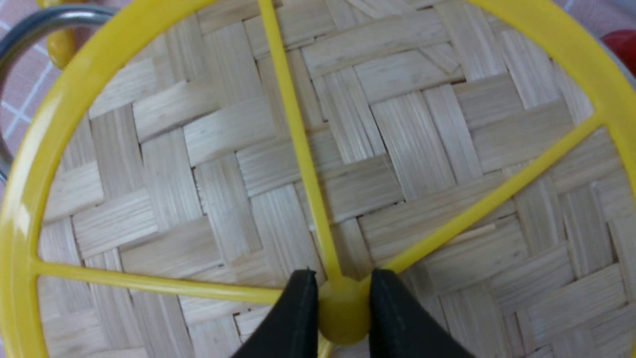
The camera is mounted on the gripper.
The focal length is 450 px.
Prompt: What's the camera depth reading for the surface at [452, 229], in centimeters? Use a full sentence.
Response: From the look of it, the surface at [452, 229] is 13.4 cm from the camera.

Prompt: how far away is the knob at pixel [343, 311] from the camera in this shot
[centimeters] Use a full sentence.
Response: From where the picture was taken, the knob at pixel [343, 311] is about 10.9 cm away.

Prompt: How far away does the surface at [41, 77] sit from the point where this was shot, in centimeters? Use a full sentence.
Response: From the lens, the surface at [41, 77] is about 20.0 cm away.

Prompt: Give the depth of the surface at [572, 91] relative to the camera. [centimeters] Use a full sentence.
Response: The camera sees the surface at [572, 91] at a depth of 14.1 cm.

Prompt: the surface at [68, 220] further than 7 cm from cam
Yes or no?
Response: Yes.

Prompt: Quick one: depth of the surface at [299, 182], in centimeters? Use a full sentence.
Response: The camera sees the surface at [299, 182] at a depth of 13.7 cm.

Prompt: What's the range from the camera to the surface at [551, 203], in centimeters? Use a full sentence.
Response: The surface at [551, 203] is at a depth of 13.5 cm.

